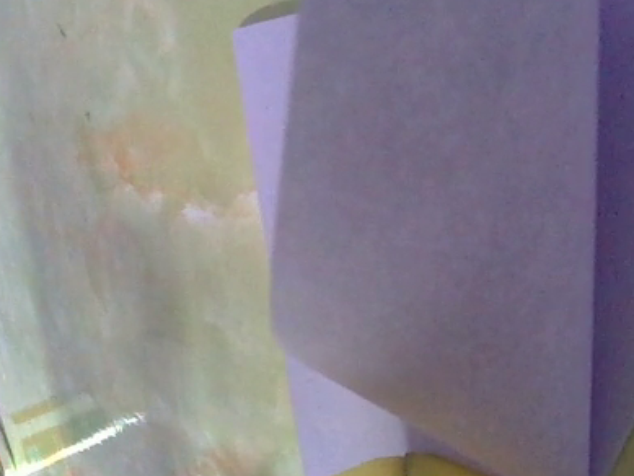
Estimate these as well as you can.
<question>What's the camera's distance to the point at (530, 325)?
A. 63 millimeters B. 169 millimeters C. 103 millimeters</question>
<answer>A. 63 millimeters</answer>
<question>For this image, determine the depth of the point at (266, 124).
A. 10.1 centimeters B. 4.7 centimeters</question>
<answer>A. 10.1 centimeters</answer>
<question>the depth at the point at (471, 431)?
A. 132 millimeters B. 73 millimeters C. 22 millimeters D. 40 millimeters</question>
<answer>B. 73 millimeters</answer>
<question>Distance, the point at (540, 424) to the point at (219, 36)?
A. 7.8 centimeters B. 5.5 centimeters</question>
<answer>A. 7.8 centimeters</answer>
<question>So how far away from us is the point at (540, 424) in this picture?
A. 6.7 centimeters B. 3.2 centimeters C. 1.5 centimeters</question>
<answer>A. 6.7 centimeters</answer>
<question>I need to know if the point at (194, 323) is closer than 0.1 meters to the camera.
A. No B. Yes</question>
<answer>A. No</answer>
